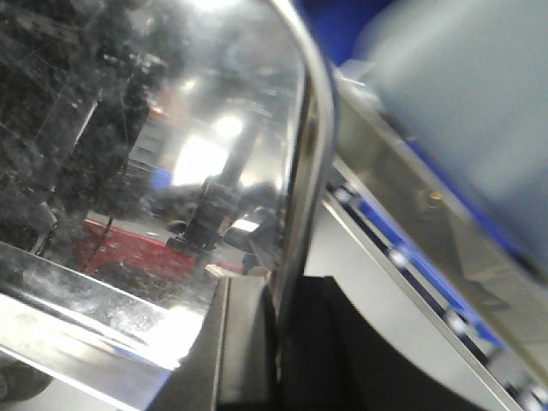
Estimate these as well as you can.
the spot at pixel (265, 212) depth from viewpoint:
19.1 centimetres
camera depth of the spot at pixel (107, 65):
18.7 centimetres
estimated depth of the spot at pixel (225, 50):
17.3 centimetres
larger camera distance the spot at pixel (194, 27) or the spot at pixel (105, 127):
the spot at pixel (105, 127)
